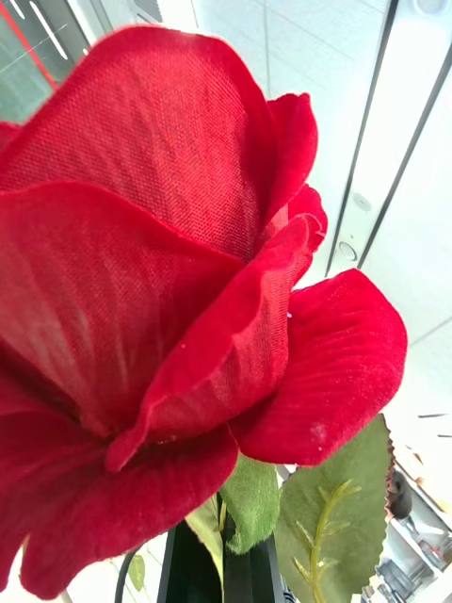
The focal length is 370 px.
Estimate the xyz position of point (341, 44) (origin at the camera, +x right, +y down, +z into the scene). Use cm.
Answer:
(60.2, -131.9, 187.3)

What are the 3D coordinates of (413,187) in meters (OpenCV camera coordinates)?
(1.156, -0.699, 2.231)

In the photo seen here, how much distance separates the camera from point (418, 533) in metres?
4.569

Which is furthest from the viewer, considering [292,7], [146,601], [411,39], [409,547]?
[409,547]

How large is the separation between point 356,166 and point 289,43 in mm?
848

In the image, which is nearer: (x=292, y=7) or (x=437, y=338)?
(x=292, y=7)

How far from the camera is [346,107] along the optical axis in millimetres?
2159

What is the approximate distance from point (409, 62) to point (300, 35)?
0.648 m

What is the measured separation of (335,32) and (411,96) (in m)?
0.505

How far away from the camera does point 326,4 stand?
69.67 inches

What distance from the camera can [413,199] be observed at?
2307 millimetres

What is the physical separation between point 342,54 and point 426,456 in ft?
15.740

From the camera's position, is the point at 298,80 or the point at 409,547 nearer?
the point at 298,80

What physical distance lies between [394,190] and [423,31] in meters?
0.945

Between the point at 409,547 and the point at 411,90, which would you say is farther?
the point at 409,547

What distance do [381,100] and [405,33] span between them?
1.174 feet

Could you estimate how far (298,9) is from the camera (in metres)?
1.907

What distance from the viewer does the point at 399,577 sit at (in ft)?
13.876

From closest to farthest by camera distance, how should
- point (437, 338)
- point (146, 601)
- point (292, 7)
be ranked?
1. point (146, 601)
2. point (292, 7)
3. point (437, 338)

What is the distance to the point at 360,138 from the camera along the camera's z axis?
2.259 metres

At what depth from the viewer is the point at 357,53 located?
6.063ft

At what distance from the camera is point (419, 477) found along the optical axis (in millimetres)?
4683

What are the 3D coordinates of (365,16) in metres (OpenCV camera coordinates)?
(0.652, -1.312, 1.678)
